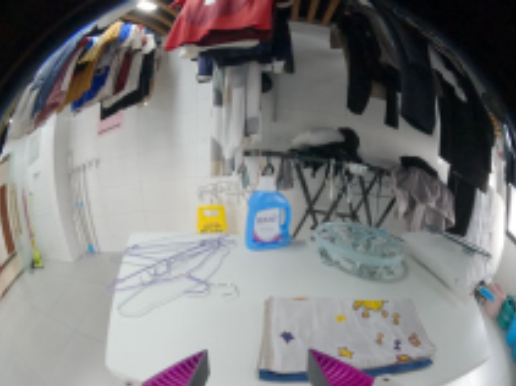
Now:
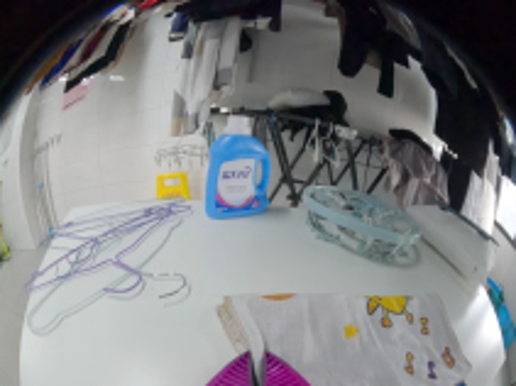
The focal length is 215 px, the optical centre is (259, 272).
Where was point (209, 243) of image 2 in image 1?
[249, 266]
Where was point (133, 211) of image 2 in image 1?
[191, 241]
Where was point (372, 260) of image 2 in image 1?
[363, 278]
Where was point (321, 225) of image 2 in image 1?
[327, 254]
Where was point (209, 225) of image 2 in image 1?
[249, 255]
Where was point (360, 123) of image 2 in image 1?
[374, 154]
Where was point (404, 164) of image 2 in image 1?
[410, 193]
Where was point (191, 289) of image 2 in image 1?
[240, 293]
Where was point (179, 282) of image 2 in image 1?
[232, 288]
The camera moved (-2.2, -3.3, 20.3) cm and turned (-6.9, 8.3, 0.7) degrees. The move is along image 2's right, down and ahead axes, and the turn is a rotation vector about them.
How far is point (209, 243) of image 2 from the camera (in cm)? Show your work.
In image 1: (249, 266)
Lens distortion: small
With the camera's turn undone = (249, 266) rotated by (6.9, -8.3, -0.7) degrees = (217, 240)
Parallax in x = 217 - 209 = 8 px, too small to triangulate
Depth ~ 37.7 cm
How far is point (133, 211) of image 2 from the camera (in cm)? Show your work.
In image 1: (191, 241)
Lens distortion: too large to triangulate
Depth ~ 46.8 cm
